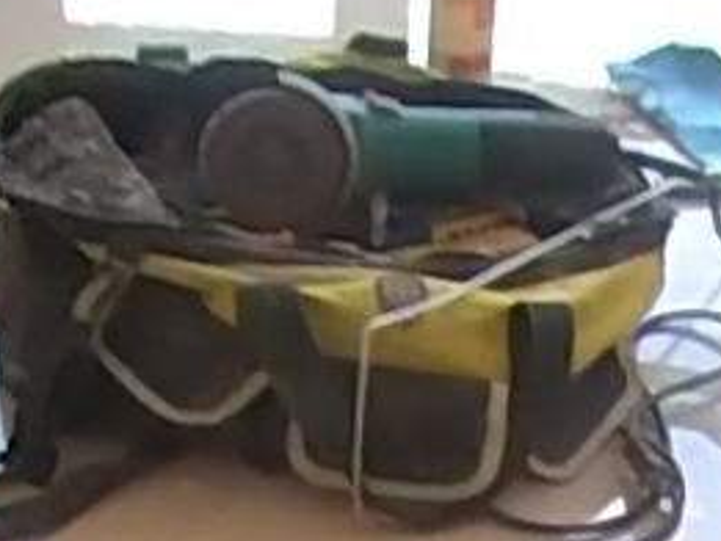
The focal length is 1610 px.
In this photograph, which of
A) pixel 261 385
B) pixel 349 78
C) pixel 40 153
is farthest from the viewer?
pixel 349 78

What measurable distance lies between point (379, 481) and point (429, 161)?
0.874ft

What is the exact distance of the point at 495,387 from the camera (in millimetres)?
1020

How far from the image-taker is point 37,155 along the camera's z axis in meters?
1.121

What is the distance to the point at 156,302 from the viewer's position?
103.8 cm

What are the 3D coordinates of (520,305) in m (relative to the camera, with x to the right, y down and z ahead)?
(0.102, 0.022, 1.033)

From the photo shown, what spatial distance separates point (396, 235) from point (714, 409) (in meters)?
0.262

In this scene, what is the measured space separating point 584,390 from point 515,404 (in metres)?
0.067

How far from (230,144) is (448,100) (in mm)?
189

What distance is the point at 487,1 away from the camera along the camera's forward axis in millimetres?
1368

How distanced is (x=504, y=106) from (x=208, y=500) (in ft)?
1.232

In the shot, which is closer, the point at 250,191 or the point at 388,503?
the point at 388,503

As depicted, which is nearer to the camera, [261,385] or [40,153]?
[261,385]

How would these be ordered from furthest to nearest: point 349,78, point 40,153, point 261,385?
point 349,78 > point 40,153 > point 261,385

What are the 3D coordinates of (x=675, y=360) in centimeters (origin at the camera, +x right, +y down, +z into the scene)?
(23.6, 6.7, 121.6)

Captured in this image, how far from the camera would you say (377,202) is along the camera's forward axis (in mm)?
1188

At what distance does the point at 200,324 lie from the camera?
3.386 ft

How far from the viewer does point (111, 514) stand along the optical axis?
1015 mm

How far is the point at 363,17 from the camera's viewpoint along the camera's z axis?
2.297 m

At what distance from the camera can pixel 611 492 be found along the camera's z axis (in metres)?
1.060

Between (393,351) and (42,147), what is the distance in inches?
11.86

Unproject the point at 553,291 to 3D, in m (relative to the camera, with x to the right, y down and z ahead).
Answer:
(0.128, 0.013, 1.071)

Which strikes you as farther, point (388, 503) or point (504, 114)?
point (504, 114)
